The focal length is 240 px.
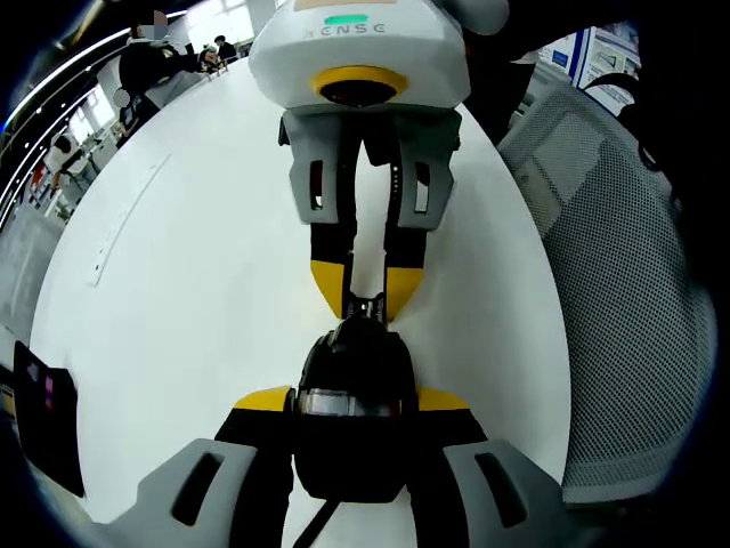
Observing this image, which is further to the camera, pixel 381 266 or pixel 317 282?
pixel 381 266

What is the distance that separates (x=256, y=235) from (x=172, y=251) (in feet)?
0.367

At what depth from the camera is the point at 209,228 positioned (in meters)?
0.224

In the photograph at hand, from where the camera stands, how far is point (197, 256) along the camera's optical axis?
0.209 m

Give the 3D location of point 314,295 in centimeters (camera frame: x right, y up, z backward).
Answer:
(-3.6, -1.4, -18.8)

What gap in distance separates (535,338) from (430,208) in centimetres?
14.7

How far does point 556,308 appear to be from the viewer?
16.8 cm

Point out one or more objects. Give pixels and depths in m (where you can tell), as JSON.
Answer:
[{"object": "case", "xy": [355, 394], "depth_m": 0.067}, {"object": "mesh office chair", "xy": [622, 297]}]

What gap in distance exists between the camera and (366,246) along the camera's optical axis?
0.672 feet

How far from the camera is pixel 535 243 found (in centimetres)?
19.7

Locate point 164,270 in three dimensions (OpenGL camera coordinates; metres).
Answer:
(-0.214, 0.009, -0.202)

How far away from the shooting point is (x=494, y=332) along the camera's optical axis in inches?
6.55

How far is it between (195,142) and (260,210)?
31.2cm

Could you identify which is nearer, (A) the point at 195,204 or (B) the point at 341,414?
(B) the point at 341,414

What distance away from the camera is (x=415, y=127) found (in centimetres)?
9.8

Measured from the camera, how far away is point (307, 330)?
17.6 centimetres

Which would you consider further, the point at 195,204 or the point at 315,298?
the point at 195,204

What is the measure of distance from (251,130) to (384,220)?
11.87 inches
